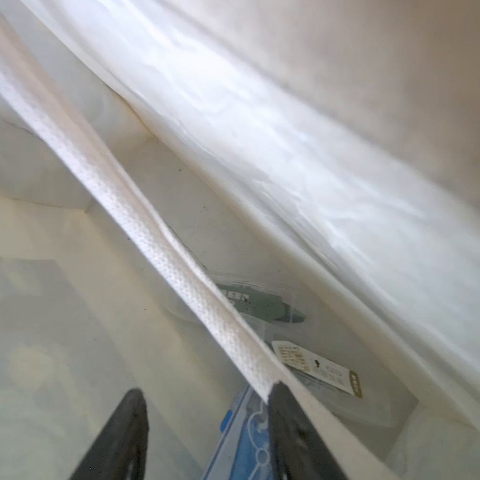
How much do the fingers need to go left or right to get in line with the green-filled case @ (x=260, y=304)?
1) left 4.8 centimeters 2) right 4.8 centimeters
2
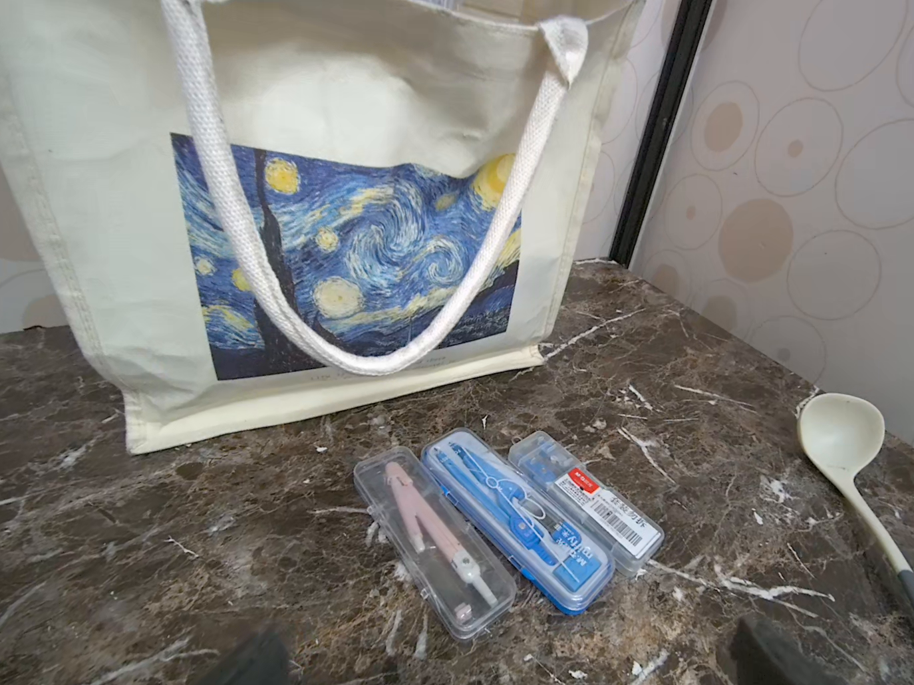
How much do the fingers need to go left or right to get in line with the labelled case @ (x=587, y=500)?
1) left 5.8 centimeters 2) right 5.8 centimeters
2
